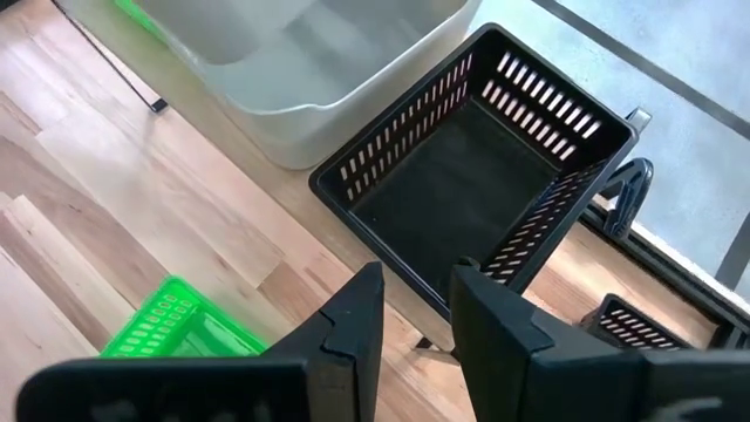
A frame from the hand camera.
depth from camera for the white bin
1: 28 centimetres
2: 12 centimetres
3: 18 centimetres
1
Is the black basket at x=477, y=194's width bigger than 20 centimetres?
1: No
2: Yes
1
Which sits in front relative to the camera, the small green basket at x=181, y=327 or the black basket at x=477, y=194?
1: the small green basket
2: the black basket
2
